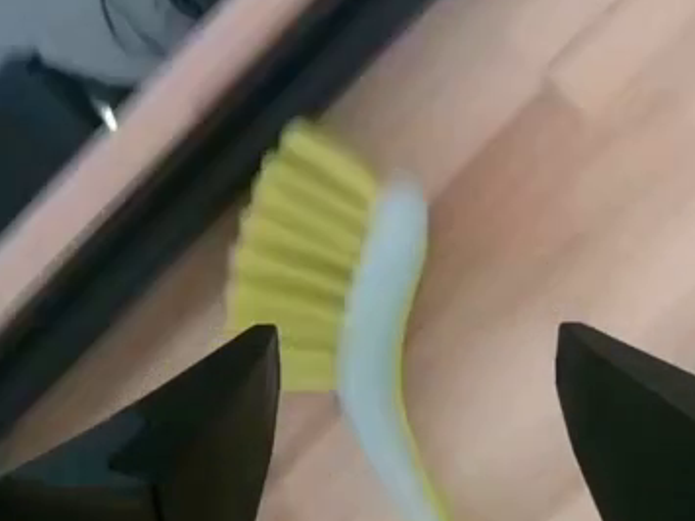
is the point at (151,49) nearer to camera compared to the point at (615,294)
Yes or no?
No.
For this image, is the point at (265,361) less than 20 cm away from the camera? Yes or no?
Yes.
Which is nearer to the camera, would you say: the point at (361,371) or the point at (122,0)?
The point at (361,371).
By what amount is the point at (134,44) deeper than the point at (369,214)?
87.7 cm.
